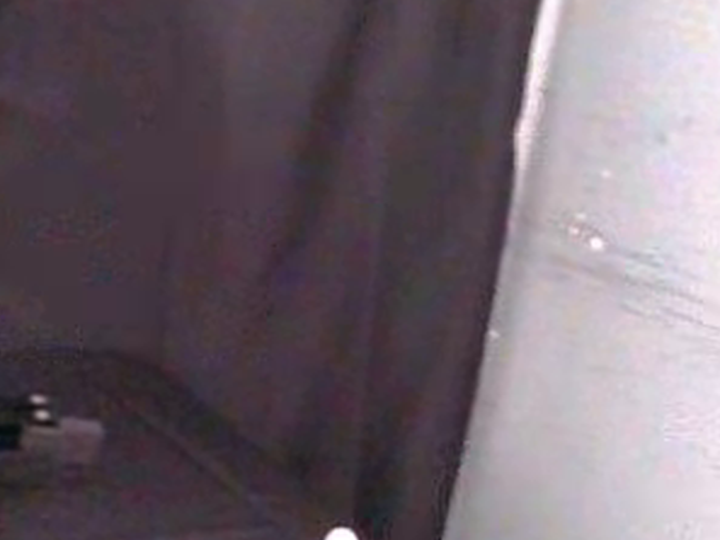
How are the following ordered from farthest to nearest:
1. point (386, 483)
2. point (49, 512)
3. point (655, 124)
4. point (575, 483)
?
point (386, 483)
point (575, 483)
point (655, 124)
point (49, 512)

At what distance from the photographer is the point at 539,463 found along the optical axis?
0.91m

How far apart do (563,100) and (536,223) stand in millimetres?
114

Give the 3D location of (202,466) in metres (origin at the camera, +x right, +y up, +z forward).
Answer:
(-0.117, -0.145, 0.692)

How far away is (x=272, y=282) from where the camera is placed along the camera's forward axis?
0.91 metres

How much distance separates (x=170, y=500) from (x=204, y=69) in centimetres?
39.1

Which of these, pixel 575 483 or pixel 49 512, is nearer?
pixel 49 512

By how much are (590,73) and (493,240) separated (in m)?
0.17

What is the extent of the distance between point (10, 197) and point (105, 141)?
0.10m

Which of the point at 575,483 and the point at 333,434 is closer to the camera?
the point at 575,483

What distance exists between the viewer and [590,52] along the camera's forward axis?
871mm

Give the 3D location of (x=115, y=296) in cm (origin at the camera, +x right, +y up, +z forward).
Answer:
(-23.0, -2.5, 88.1)

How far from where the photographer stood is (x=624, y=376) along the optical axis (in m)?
0.84

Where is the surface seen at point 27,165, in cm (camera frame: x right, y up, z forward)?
(-28.6, 9.0, 80.6)

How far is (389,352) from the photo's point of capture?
3.068 feet

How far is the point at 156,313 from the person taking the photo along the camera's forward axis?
2.944ft

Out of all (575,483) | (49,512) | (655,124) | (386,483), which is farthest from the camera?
(386,483)

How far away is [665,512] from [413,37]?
0.46 m

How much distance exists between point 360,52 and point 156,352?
33.7cm

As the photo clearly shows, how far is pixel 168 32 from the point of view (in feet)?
2.69

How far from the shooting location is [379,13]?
2.823ft

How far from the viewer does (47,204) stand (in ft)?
2.71

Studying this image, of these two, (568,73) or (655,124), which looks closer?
(655,124)
